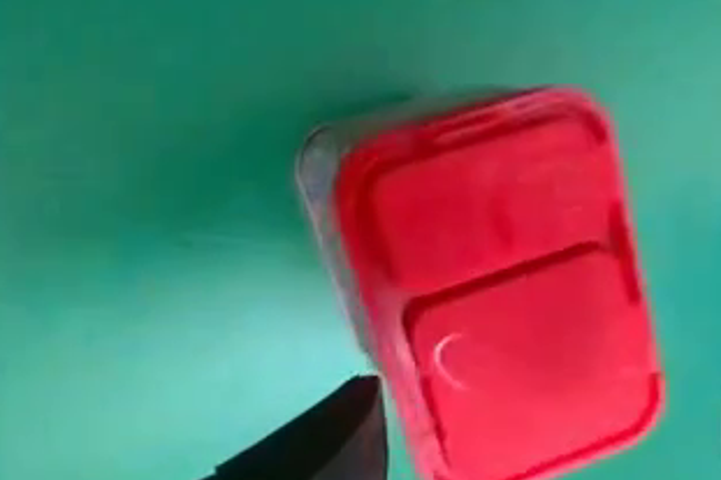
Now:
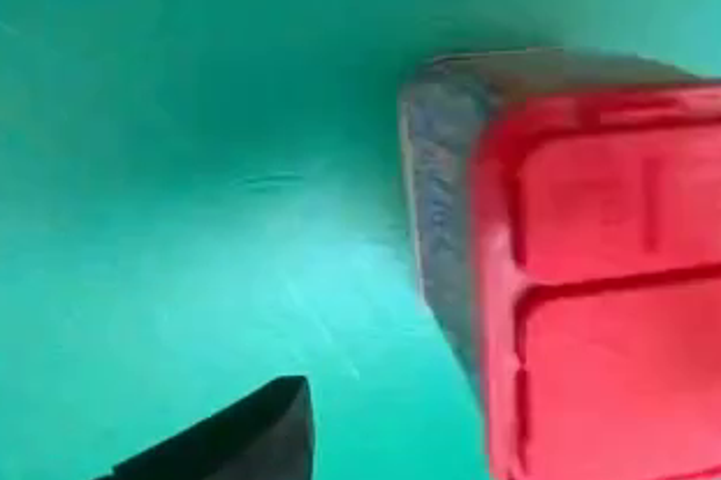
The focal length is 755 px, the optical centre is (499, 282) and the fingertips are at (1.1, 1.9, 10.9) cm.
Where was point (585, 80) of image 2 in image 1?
[417, 114]
